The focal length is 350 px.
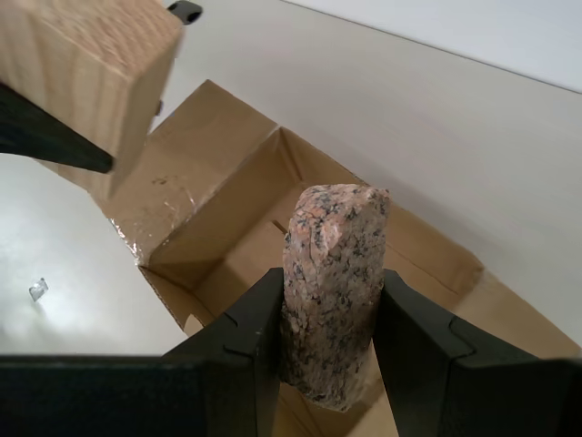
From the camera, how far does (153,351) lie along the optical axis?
41.3 cm

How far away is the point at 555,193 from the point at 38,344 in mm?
642

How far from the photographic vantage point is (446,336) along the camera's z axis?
0.066m

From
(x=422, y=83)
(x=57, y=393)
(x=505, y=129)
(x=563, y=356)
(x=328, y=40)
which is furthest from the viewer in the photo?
(x=328, y=40)

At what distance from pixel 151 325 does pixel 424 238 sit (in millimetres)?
328

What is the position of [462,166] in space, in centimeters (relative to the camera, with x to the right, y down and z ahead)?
(19.4, -6.5, 42.1)

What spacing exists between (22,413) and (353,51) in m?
0.590

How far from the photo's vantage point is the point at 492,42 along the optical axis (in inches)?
17.55

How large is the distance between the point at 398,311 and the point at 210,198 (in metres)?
0.297

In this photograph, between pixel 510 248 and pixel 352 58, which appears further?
pixel 352 58

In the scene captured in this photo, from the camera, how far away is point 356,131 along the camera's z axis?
47.9 centimetres

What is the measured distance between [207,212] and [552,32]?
1.387ft

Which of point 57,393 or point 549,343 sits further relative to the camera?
point 549,343

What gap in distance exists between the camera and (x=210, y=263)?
42.2 cm

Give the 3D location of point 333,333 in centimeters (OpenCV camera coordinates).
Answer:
(0.8, 2.7, 8.5)

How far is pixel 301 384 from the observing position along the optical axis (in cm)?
8.7

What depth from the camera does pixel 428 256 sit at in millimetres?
335

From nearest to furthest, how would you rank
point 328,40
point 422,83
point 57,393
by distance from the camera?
point 57,393, point 422,83, point 328,40

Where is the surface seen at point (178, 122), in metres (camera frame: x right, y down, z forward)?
(-0.118, -0.098, 0.350)

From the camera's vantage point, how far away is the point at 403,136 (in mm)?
458

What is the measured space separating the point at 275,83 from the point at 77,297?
41.7 centimetres

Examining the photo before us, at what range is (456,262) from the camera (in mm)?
299

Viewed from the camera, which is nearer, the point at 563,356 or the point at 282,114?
the point at 563,356
